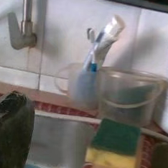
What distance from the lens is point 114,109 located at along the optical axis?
490 mm

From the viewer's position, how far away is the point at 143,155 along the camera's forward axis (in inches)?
17.04

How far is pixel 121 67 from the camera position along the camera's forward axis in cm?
59.6

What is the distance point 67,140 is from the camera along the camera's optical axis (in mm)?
553

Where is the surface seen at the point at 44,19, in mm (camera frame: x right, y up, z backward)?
(-81, 133, -609)

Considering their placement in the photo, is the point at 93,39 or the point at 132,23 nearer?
the point at 93,39

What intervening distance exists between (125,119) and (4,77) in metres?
0.318

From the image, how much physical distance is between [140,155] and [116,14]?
0.287m

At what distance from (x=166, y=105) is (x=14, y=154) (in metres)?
0.459

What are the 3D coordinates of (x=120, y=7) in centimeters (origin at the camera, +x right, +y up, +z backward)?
(7.2, 15.0, -56.6)

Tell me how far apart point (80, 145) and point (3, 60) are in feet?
0.888

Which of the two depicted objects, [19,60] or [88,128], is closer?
[88,128]

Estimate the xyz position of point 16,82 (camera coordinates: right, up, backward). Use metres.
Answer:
(-0.152, 0.002, -0.665)

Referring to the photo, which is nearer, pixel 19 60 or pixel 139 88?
pixel 139 88

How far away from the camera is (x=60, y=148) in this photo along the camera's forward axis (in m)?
0.568

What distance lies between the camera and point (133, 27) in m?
0.569

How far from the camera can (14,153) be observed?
0.267 ft

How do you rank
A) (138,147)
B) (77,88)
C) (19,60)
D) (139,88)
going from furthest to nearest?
(19,60)
(77,88)
(139,88)
(138,147)

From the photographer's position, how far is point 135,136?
0.432m

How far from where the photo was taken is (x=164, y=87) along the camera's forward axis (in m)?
0.505

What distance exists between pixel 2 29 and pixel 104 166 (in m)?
0.395

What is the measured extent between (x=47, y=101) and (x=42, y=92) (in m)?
0.049

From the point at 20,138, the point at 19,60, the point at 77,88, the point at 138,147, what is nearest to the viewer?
the point at 20,138
